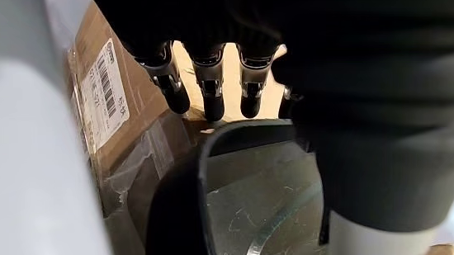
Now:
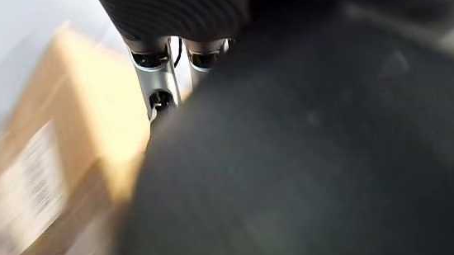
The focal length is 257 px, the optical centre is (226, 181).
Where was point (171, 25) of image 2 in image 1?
on the gripper
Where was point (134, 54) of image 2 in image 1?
on the gripper
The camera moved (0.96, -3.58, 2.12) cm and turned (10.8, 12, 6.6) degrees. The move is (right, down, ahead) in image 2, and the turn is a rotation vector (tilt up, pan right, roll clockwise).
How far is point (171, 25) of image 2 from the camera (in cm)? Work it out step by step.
Same point in image 1: it moves with the camera, so can't triangulate
Estimated depth: about 6.9 cm
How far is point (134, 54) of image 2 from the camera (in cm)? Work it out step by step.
Same point in image 1: it moves with the camera, so can't triangulate
Estimated depth: about 9.6 cm
